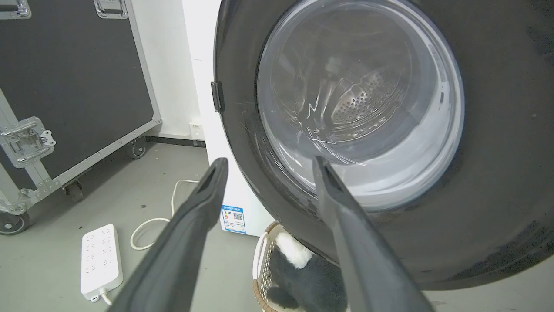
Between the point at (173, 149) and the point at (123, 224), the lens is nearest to the point at (123, 224).
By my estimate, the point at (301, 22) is 36.7 centimetres from the camera.
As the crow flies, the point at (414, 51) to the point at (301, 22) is 20.3 centimetres.
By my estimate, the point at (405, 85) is 39.0 centimetres from the camera.
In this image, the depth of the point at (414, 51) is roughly 35.2 centimetres.
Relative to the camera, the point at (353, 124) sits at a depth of 45.5 centimetres.
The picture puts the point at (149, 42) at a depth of 98.8 centimetres.
